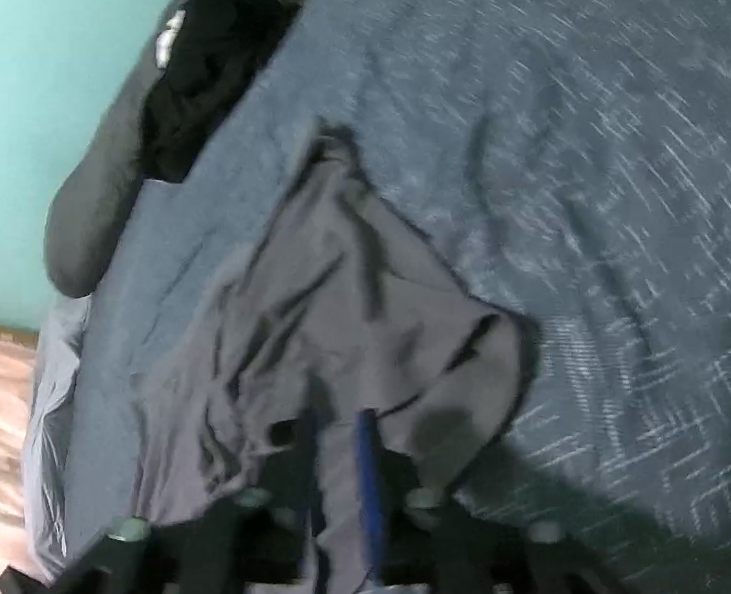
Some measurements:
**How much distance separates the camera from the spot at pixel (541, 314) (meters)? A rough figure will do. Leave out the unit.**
0.12

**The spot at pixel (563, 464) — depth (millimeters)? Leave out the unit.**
95

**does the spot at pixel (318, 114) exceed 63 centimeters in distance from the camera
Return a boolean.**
false

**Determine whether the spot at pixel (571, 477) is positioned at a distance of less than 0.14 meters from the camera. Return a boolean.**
true

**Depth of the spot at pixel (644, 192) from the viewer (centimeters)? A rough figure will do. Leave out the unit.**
10

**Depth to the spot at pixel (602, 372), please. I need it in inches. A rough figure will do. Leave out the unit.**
4

